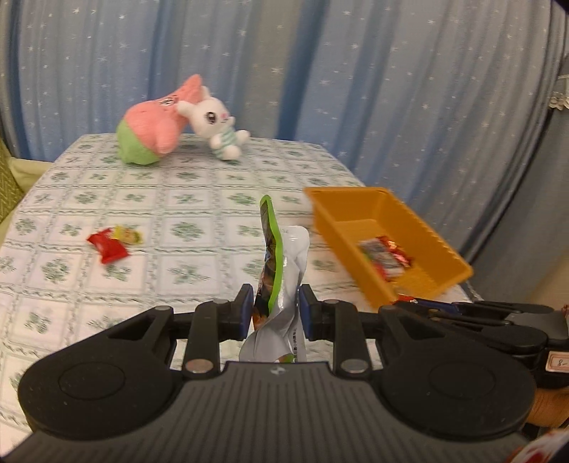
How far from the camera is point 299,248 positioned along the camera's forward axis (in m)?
0.15

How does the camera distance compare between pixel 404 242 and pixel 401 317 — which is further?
pixel 404 242

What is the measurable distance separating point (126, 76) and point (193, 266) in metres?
0.78

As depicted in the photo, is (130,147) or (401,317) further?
(130,147)

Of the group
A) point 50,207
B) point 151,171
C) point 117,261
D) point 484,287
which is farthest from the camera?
point 484,287

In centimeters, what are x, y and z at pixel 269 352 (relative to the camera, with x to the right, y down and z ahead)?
(-0.4, 6.3, 12.2)

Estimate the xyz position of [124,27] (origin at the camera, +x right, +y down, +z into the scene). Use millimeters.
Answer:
(-506, -657, 584)

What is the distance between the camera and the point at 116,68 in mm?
668

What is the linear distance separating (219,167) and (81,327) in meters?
0.44

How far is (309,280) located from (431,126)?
801 mm

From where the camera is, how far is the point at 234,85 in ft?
2.55

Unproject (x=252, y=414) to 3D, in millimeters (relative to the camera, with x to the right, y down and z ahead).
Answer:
(-5, 39, 45)

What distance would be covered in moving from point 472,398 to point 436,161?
3.906 ft

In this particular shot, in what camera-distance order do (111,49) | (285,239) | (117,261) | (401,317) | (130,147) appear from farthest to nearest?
(111,49), (130,147), (117,261), (285,239), (401,317)

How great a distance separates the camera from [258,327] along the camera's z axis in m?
0.13

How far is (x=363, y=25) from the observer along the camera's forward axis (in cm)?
62.8

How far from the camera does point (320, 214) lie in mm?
422

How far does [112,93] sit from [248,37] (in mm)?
507

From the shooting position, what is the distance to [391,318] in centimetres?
8.5

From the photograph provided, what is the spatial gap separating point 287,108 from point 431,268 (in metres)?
0.68

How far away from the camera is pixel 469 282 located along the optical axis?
3.500 ft

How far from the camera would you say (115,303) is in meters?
0.26

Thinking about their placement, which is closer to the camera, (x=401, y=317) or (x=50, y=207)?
(x=401, y=317)
